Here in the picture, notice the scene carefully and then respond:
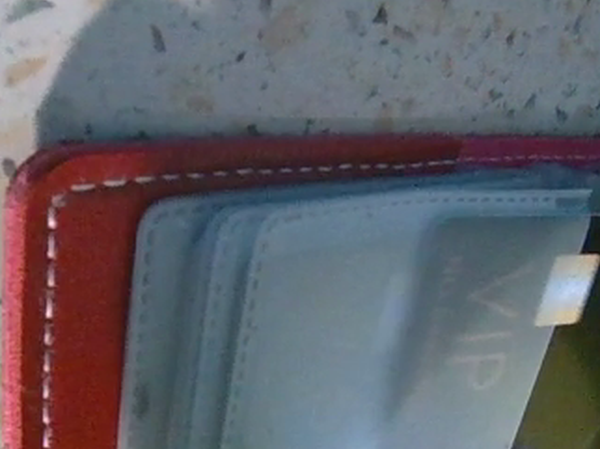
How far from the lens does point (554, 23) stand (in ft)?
0.338

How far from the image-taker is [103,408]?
7.1cm

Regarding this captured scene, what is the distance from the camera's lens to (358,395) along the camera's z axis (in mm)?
90

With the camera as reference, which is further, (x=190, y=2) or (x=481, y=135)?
(x=481, y=135)

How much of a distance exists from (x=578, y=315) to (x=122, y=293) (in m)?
0.071

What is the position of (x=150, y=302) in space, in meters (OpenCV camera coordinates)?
(-0.015, 0.008, 0.069)

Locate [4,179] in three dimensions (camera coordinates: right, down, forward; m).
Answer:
(-0.026, -0.004, 0.062)

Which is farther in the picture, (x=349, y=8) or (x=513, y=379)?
(x=513, y=379)

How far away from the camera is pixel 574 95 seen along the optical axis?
4.46 inches

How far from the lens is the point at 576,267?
0.346 feet

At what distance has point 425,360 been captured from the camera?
9.5 cm

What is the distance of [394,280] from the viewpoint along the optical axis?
0.087 m

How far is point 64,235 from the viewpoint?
2.47 inches

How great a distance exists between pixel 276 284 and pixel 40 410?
2.7 centimetres

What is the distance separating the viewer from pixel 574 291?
107 mm

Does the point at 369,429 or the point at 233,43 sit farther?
the point at 369,429

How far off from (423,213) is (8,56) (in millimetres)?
48

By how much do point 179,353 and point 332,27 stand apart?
0.038m

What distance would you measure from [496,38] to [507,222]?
23mm

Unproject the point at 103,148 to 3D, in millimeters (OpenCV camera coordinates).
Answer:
(-18, -7, 65)
